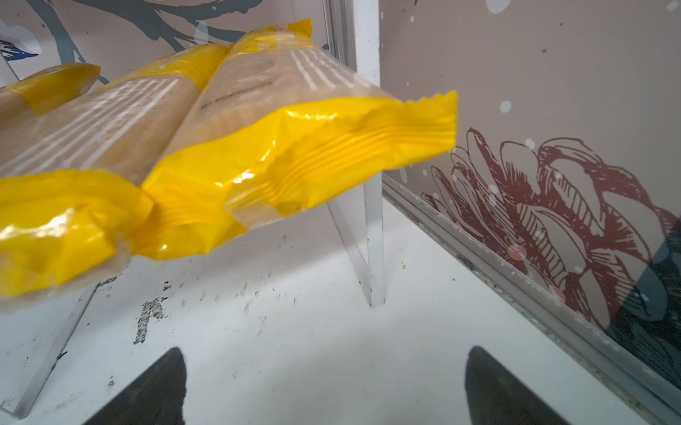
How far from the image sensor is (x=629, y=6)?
16.8 cm

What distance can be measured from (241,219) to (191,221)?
1.4 cm

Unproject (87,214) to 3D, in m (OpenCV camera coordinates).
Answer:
(-0.055, 0.000, 0.058)

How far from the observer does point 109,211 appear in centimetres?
6.0

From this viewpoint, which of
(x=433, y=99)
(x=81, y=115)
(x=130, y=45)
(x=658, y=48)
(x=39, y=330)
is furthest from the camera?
(x=130, y=45)

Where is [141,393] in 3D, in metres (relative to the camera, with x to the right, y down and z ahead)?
(-0.052, 0.044, 0.072)

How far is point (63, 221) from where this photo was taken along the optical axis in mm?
56

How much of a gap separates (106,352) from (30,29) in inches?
14.58

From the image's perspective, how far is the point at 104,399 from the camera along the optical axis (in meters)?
0.207

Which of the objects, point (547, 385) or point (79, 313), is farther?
point (79, 313)

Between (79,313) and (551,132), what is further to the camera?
(79,313)

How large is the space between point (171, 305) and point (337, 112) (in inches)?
10.96

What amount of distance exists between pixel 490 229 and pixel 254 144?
1.063 ft

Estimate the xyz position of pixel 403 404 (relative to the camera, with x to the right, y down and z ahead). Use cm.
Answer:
(4.0, 11.7, 19.0)

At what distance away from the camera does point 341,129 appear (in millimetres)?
72

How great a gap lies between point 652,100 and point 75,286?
28.3 cm

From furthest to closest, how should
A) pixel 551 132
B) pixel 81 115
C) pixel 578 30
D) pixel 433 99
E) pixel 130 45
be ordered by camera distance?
pixel 130 45 → pixel 551 132 → pixel 578 30 → pixel 81 115 → pixel 433 99

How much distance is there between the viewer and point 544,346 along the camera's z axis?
208 millimetres

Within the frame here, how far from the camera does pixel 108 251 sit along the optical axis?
5.9cm

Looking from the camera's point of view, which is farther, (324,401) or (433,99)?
(324,401)

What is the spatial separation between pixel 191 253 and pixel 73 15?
443 mm

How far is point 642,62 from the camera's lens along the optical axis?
172mm

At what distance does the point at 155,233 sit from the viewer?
7.3 centimetres
